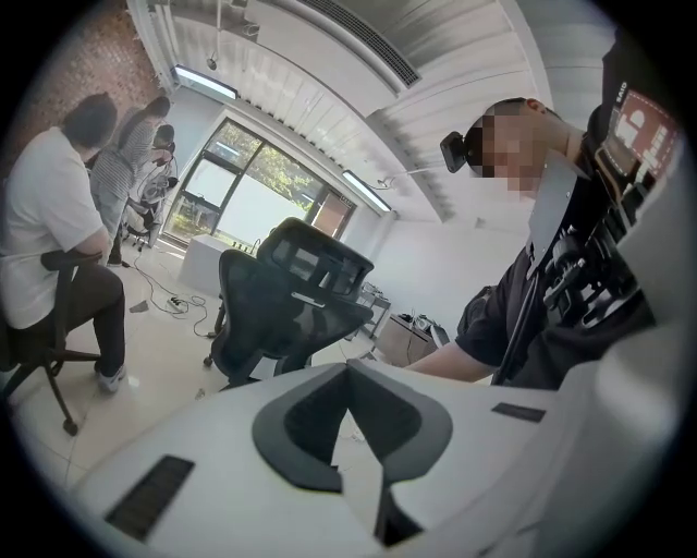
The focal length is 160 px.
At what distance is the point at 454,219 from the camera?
411.8 cm

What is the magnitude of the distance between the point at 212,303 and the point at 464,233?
5942mm

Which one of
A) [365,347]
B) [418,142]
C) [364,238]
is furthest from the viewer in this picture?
[364,238]

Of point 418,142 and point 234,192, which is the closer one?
point 418,142

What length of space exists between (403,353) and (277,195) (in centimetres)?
548.5

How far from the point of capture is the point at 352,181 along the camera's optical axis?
150.88 inches

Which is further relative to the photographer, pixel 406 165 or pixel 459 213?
pixel 459 213

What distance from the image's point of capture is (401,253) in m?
5.187

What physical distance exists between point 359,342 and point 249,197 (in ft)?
16.608

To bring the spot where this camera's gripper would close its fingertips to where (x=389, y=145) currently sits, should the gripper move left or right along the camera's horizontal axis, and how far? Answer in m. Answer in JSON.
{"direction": "right", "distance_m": 0.723}

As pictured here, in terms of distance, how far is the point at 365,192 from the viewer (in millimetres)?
4110

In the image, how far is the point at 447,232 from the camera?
13.786 feet

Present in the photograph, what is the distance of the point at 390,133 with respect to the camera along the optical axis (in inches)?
99.32

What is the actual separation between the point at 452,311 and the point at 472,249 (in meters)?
1.654

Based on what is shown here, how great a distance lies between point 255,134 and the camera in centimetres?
342.5

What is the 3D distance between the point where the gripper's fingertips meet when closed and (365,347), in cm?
433.0

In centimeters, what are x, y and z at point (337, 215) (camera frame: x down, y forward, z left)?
(-207.2, 556.7, 49.8)

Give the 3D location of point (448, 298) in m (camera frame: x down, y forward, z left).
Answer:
(0.610, 3.695, -2.416)

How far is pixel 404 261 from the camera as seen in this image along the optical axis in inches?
196.39

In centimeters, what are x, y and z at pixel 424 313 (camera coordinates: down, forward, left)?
(104.7, 402.1, -192.3)

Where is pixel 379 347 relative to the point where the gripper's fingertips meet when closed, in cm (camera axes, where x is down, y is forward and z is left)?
(184.2, 384.5, -72.3)

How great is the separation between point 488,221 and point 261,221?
627.3 cm

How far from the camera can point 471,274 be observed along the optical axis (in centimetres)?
344.0

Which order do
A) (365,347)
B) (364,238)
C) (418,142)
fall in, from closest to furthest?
(418,142) → (365,347) → (364,238)

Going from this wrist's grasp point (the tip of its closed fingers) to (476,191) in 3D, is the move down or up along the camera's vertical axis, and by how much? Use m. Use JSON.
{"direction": "up", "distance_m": 1.836}

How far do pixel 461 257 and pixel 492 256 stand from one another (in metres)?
0.783

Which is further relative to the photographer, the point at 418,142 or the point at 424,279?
the point at 424,279
